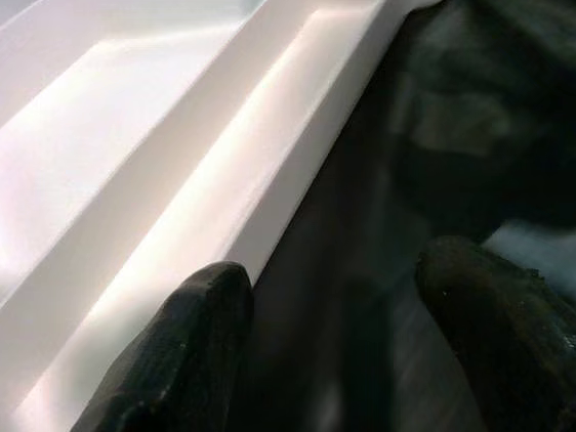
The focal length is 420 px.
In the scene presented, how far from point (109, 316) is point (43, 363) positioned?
2.5 centimetres

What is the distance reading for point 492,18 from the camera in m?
0.228

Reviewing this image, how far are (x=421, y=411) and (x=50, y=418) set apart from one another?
0.120m

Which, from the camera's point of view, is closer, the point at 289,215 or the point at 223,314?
the point at 223,314

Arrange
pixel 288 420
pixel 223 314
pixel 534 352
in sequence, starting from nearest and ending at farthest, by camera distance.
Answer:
pixel 534 352, pixel 223 314, pixel 288 420

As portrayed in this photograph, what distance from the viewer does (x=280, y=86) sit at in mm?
215

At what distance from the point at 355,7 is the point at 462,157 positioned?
111 millimetres

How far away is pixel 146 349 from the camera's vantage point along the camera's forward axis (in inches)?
2.55

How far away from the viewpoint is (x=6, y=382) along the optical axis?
138 millimetres

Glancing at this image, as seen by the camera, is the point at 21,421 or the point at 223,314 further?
the point at 21,421

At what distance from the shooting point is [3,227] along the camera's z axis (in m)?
0.192

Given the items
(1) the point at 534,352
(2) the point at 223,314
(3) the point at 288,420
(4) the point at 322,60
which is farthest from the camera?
(4) the point at 322,60

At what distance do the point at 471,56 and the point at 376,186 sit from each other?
0.099 m

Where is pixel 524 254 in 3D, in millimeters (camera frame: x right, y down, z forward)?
(89, 14, 153)

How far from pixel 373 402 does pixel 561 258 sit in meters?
0.087

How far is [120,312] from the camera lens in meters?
0.157

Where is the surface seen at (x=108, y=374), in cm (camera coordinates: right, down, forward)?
(-2.8, 2.4, 6.4)

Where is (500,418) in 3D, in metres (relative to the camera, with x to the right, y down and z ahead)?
(0.035, 0.033, 0.067)

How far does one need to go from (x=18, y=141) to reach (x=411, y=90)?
0.210m

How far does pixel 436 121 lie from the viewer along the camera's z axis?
0.198m

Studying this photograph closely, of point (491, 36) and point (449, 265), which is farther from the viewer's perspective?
point (491, 36)

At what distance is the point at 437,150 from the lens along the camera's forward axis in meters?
0.188

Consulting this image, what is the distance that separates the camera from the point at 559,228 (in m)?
0.158
